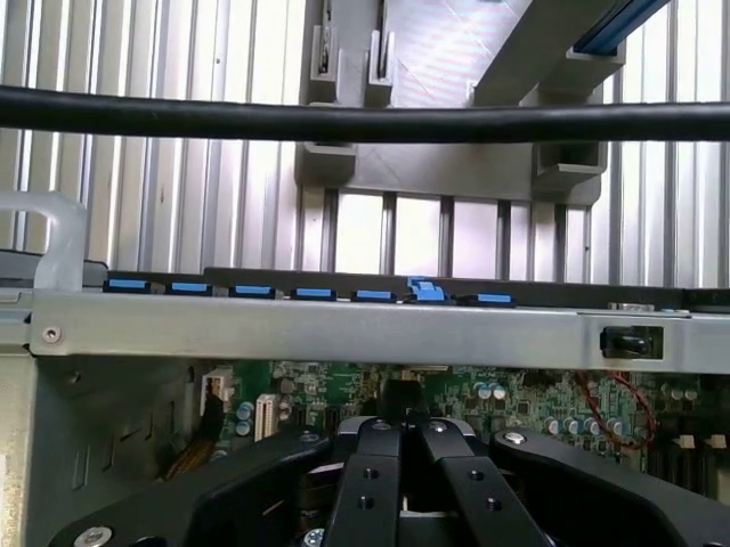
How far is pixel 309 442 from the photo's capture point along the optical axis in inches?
4.21

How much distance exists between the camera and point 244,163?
300 mm

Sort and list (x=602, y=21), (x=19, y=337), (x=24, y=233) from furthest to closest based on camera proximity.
(x=24, y=233)
(x=602, y=21)
(x=19, y=337)

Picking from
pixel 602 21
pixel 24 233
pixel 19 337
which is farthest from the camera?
pixel 24 233

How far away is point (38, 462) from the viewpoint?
12.9 cm

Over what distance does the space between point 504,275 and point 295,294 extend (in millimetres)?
197

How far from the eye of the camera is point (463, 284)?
0.287 metres

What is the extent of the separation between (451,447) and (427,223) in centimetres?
21.5

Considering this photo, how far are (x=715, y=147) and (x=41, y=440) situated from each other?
1.382 ft

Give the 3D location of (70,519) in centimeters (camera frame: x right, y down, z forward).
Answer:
(-9.8, 8.0, 14.7)

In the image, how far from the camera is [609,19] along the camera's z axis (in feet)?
0.801

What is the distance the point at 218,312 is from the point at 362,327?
0.040 metres

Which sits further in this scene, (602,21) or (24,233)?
(24,233)

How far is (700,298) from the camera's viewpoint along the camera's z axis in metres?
0.278

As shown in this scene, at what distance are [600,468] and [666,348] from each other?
0.197 feet

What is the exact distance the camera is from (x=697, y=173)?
318 millimetres

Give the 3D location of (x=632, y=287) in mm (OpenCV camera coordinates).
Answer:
(175, 6, 290)

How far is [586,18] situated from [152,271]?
280mm

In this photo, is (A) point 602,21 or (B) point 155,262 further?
(B) point 155,262

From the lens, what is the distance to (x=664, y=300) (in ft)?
0.950

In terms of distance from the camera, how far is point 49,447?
0.133 meters

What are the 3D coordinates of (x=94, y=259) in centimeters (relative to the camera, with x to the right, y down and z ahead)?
(-17.7, -1.3, 29.1)

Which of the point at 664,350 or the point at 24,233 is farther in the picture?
the point at 24,233
